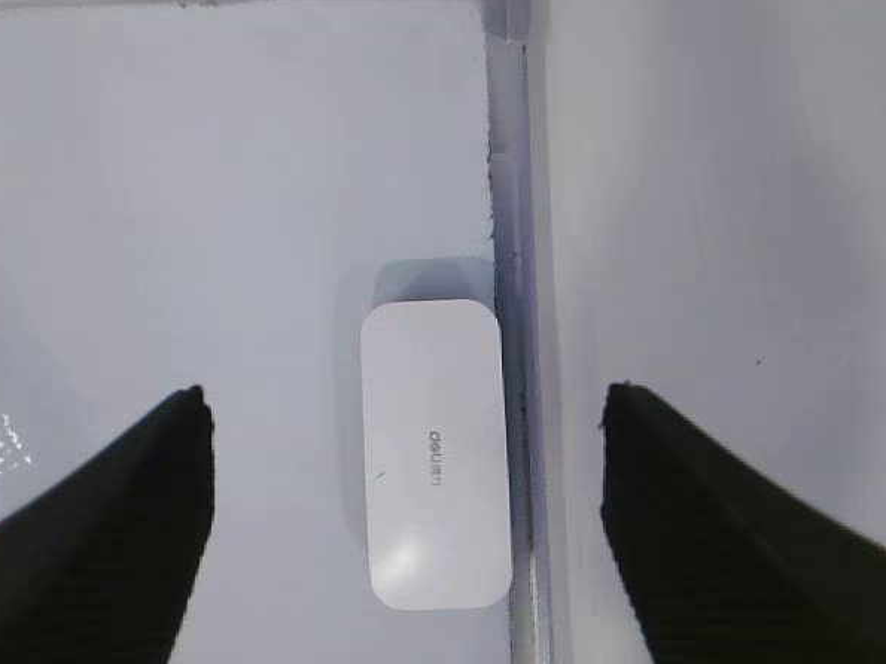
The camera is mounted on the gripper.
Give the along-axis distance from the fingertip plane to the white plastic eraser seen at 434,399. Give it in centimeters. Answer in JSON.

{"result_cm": 18.3}

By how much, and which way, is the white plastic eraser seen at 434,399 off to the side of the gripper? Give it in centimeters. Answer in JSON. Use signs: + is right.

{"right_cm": 1.6}

